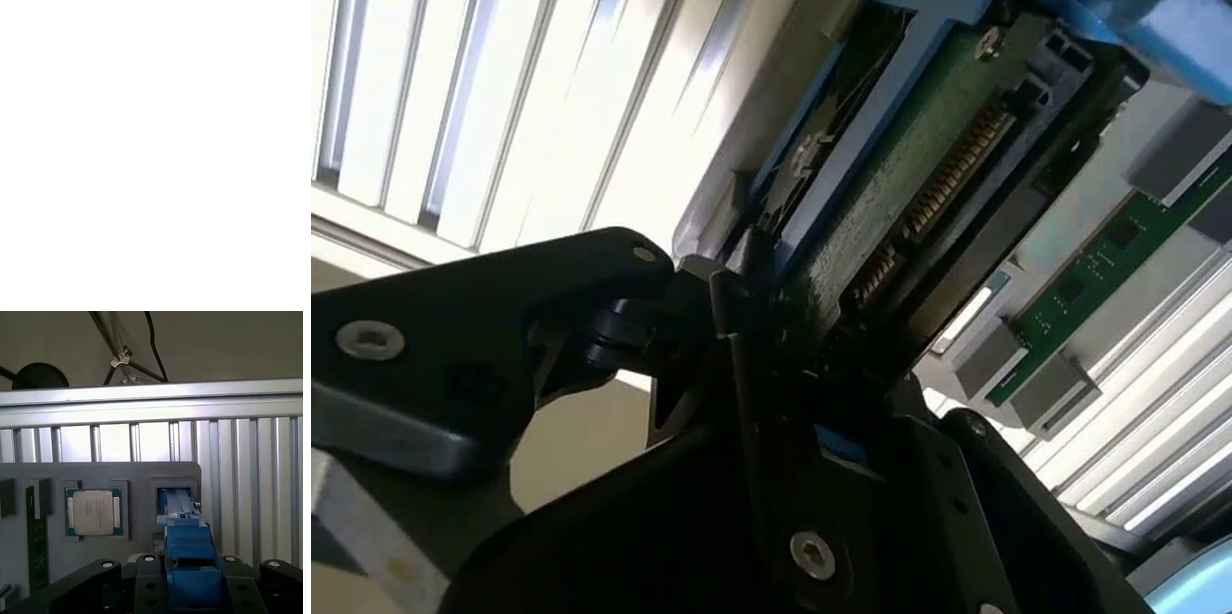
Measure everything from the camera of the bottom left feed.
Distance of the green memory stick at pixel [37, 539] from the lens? around 23.3 cm
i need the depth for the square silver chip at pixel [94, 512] around 23.5 cm
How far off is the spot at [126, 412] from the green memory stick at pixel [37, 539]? around 14.9 cm
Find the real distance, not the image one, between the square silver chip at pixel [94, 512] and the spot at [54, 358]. around 103.1 cm
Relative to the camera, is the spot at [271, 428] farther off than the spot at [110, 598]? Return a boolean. true
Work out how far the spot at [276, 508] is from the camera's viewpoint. around 25.2 cm
